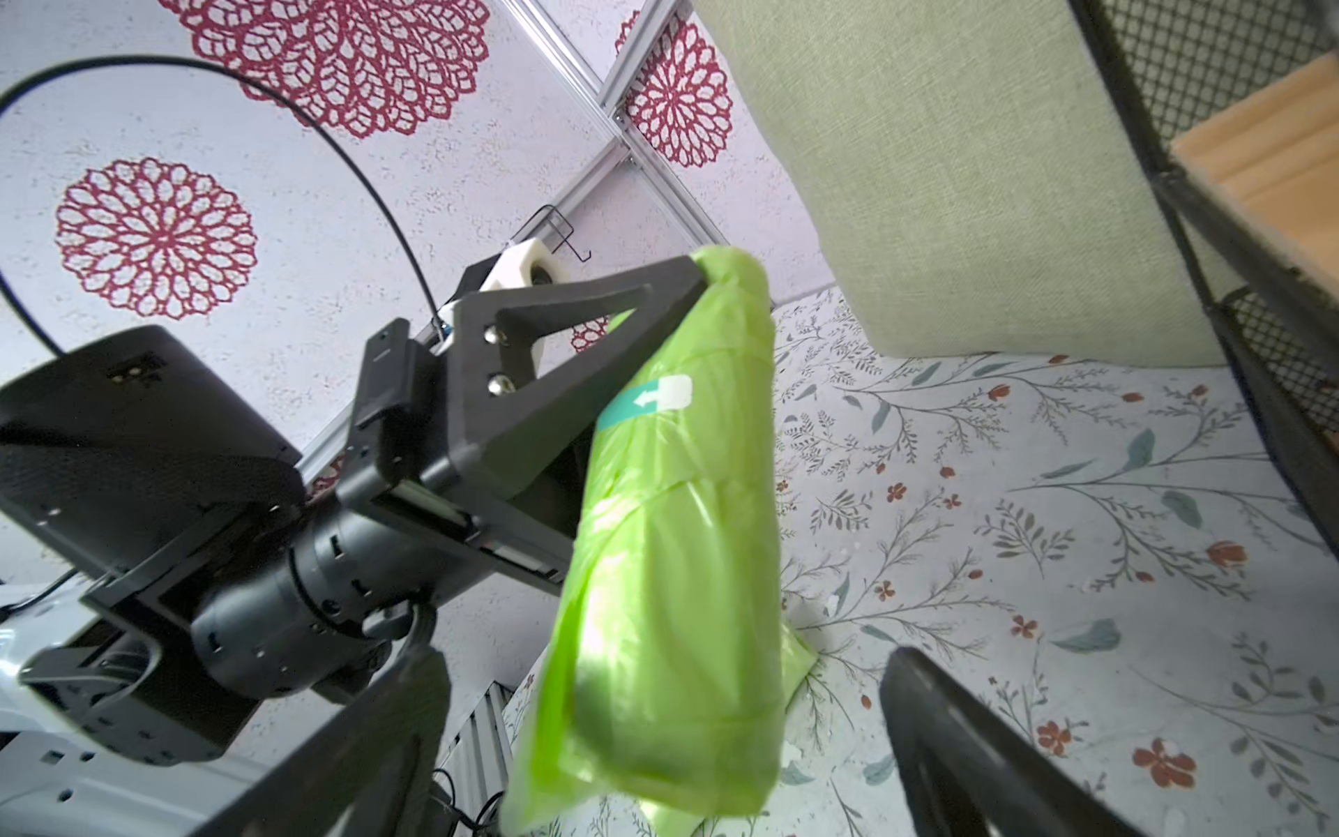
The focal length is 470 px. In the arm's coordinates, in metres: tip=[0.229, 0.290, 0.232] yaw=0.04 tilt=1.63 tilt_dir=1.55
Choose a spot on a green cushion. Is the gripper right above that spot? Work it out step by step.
Green cushion: pixel (936, 117)
Going straight down, the gripper lands at: (666, 676)
Error right in the picture: about 0.202 m
Error up in the picture: about 0.240 m
Picture right, in the arm's axes = (cos(yaw), sin(yaw)) = (cos(0.04), sin(0.04)) = (0.999, 0.040)
Picture up, in the arm's axes = (-sin(yaw), cos(yaw)) = (-0.040, 0.999)
Move = error right * picture right + error up * picture up = 0.202 * (0.999, 0.040) + 0.240 * (-0.040, 0.999) = (0.192, 0.248) m
New position = tip + move = (0.229, 0.290) + (0.192, 0.248) = (0.421, 0.538) m
Length of the move = sqrt(0.192^2 + 0.248^2) = 0.314 m
Lined up (within 0.02 m)? 0.314 >= 0.02, so no
